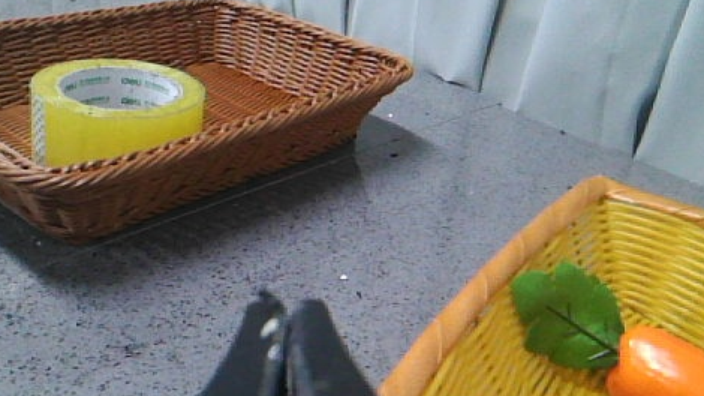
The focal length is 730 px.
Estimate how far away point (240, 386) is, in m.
0.086
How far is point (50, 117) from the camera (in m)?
0.438
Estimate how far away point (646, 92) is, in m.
0.615
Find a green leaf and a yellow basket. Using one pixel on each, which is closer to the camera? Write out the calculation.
Green leaf: at (569, 315), depth ≈ 34.7 cm
Yellow basket: at (477, 318), depth ≈ 30.6 cm
Depths: 30.6 < 34.7
Closer: yellow basket
